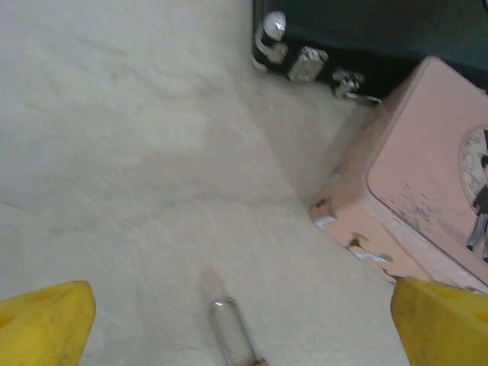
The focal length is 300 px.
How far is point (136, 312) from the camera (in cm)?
22.1
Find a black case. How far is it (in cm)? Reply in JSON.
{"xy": [366, 30], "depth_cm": 29.1}
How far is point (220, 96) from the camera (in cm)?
30.4
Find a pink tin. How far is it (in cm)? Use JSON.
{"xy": [412, 191], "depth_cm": 21.6}
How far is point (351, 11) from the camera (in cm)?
29.6
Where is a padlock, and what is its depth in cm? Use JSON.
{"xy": [232, 335], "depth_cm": 23.2}
